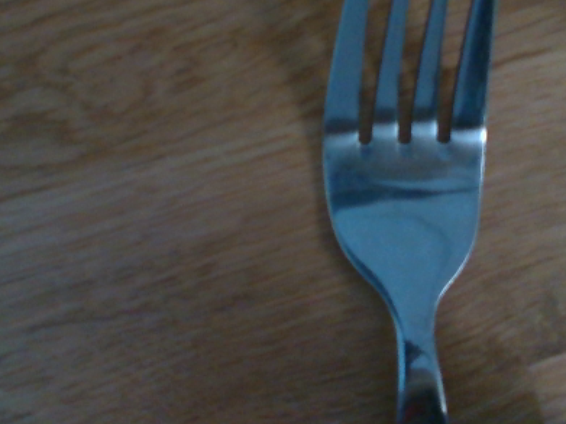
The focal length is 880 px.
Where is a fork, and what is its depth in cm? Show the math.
Position in the image: (410, 190)
Opposite edges: (323, 173), (482, 186)
Apparent span = √((482 - 323)² + (186 - 173)²) = 160 px
Physical span ≈ 2.7 cm
Distance from the camera = focal length · physical span / apparent span = 880 · 2.7 / 160 = 14.8 cm
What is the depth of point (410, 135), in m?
0.151
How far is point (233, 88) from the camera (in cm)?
15.1
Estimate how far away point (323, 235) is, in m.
0.151
